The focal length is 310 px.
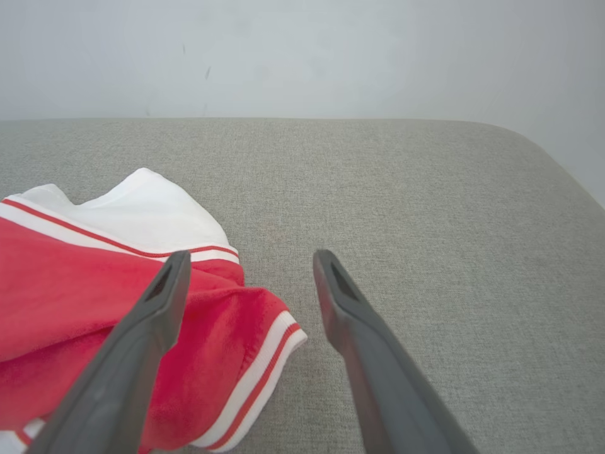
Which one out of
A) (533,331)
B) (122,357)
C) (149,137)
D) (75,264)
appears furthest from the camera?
(149,137)

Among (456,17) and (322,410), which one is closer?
(322,410)

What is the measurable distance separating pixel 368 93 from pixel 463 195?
0.301 m

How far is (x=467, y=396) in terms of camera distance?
17.0 cm

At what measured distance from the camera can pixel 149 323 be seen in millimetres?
72

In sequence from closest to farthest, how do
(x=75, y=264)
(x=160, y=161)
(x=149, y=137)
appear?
(x=75, y=264) → (x=160, y=161) → (x=149, y=137)

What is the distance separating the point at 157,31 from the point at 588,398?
1.900 ft

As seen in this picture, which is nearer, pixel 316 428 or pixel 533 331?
pixel 316 428

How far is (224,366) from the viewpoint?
12.1cm

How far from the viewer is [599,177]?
662mm

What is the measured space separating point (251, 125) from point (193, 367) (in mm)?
294

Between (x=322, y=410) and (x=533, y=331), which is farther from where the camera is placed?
(x=533, y=331)

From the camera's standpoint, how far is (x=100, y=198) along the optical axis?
0.224 metres

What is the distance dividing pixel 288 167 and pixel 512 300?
0.625ft

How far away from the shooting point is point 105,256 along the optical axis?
0.153 m

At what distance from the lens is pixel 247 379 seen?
0.408ft

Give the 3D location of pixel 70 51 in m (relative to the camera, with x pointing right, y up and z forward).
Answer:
(-0.359, 0.274, 0.427)

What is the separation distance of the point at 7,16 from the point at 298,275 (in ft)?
1.903

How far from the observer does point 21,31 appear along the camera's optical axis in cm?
40.0

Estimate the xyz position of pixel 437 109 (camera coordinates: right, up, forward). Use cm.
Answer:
(22.2, 19.5, 54.2)

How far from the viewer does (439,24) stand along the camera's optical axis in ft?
1.475

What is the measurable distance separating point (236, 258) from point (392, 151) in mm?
210

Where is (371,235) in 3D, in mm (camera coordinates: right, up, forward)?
(49, -6, 234)
